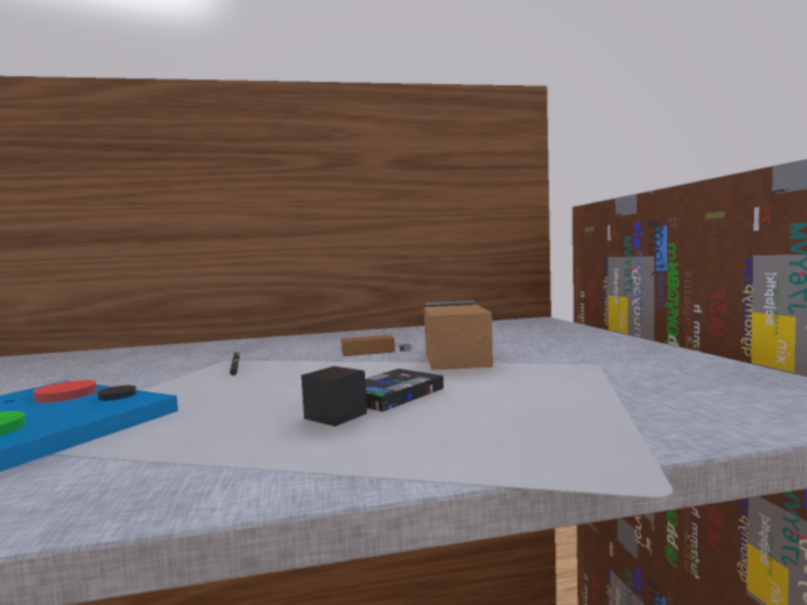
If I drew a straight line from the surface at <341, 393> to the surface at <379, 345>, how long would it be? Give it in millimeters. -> 291 millimetres
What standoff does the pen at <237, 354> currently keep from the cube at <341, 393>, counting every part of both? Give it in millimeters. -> 201 millimetres
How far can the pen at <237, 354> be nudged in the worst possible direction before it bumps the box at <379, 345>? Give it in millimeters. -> 137 millimetres
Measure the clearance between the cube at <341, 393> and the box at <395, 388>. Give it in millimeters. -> 10 millimetres
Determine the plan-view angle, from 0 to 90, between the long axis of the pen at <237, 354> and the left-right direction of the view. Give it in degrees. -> 73 degrees
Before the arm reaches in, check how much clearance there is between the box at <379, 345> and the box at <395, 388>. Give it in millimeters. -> 162 millimetres
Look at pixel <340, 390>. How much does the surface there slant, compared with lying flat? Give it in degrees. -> 90 degrees
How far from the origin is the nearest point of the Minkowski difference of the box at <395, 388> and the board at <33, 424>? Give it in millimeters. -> 146 millimetres
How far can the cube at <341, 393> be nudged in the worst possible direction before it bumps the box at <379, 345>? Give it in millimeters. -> 235 millimetres
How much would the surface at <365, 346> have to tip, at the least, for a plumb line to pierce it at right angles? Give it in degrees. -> 89 degrees
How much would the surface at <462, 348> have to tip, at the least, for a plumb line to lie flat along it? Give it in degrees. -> 0 degrees
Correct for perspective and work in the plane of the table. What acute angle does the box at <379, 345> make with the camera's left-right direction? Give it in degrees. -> 11 degrees
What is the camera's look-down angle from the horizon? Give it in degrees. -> 5 degrees
